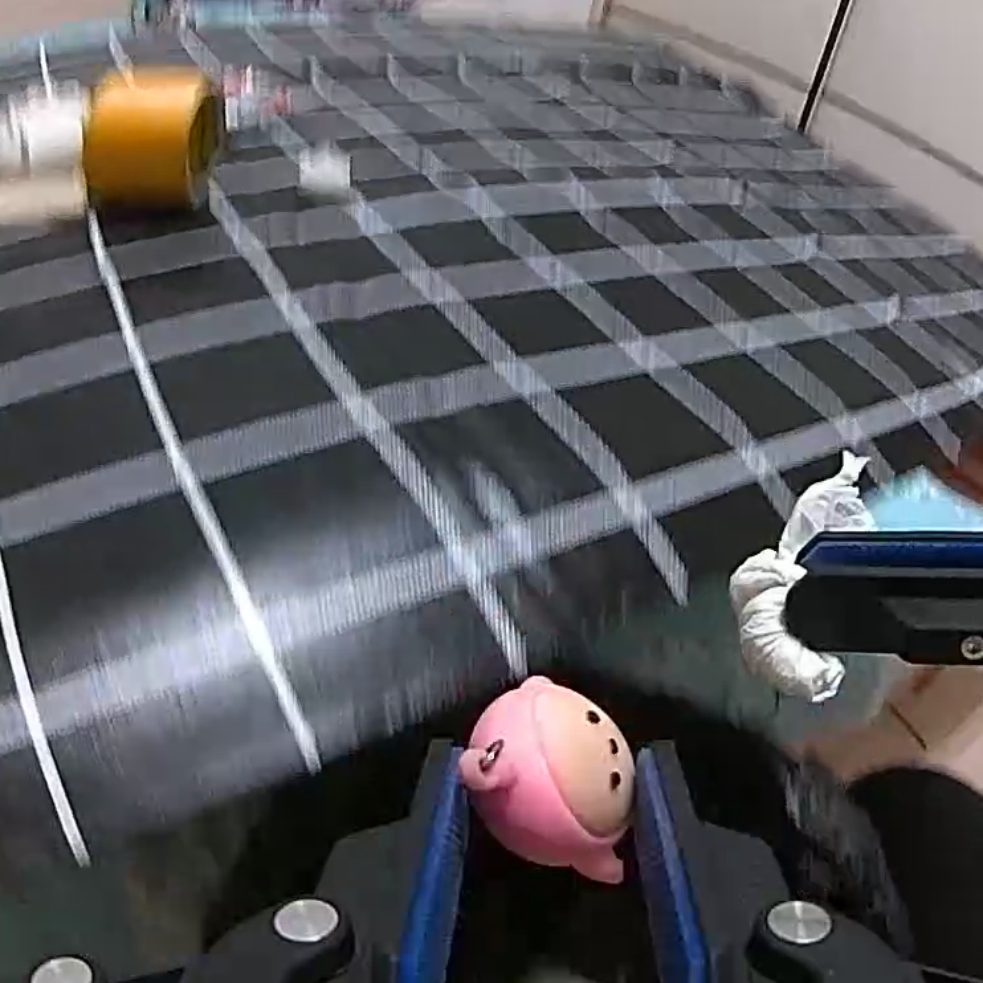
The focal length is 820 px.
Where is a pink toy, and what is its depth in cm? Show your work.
Position in the image: (545, 770)
Edge pixels: (530, 862), (576, 693)
Span in pixels = √((576 − 530)² + (862 − 693)²) = 175 px
Actual span ≈ 2.6 cm
Distance from the camera = focal length × actual span ÷ span in pixels = 820 × 2.6 ÷ 175 = 12.2 cm
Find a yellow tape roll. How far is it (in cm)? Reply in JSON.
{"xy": [155, 123], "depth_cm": 22.0}
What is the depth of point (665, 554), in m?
0.196
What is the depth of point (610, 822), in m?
0.114
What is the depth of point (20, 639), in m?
0.135
